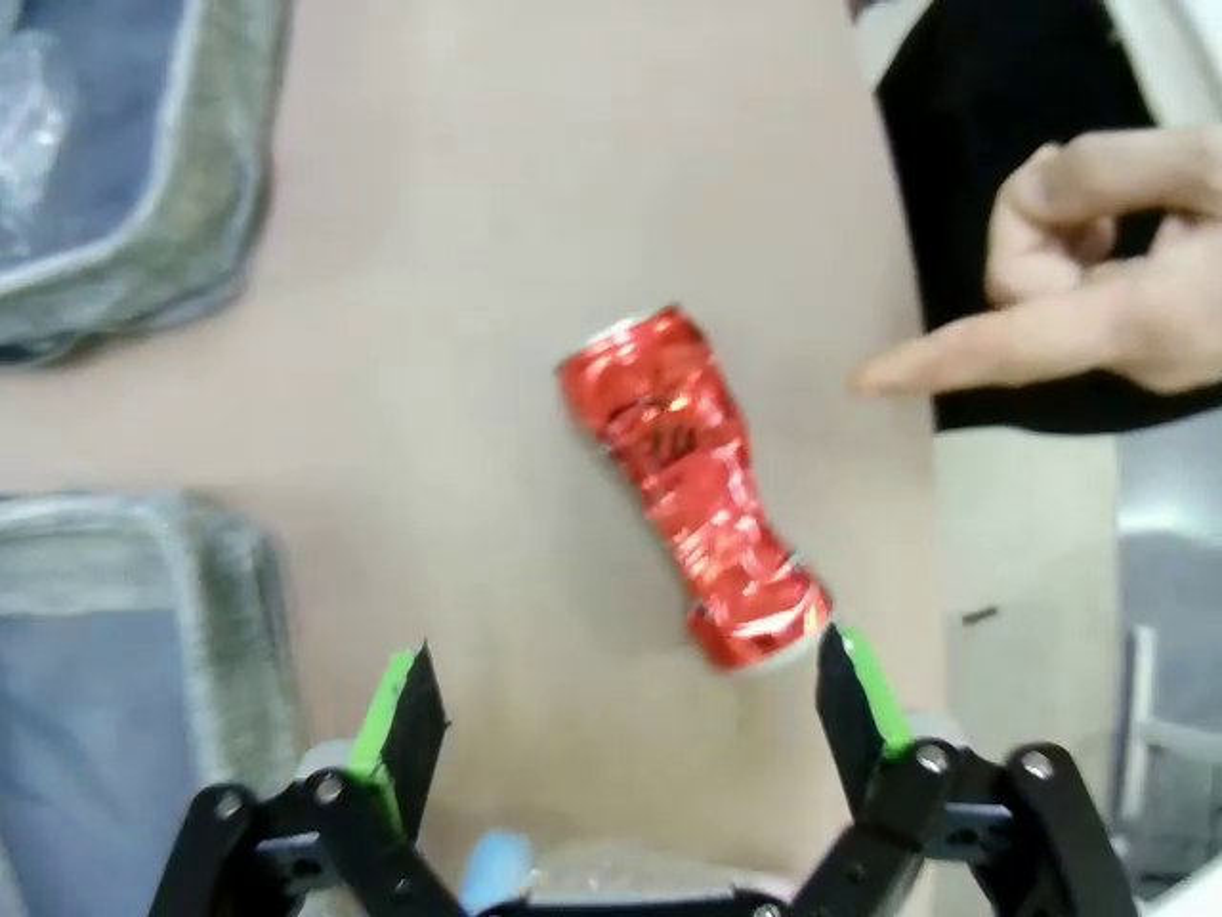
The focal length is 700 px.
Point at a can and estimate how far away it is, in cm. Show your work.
Position in the image: (692, 488)
Opposite edges: (613, 327), (778, 656)
Apparent size = sqrt((778 - 613)^2 + (656 - 327)^2) = 368 px
Physical size ≈ 12.0 cm
Distance = focal length * physical size / apparent size = 700 * 12.0 / 368 = 22.8 cm
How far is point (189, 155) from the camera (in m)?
0.182
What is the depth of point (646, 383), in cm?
21.9
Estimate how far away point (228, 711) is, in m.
0.180
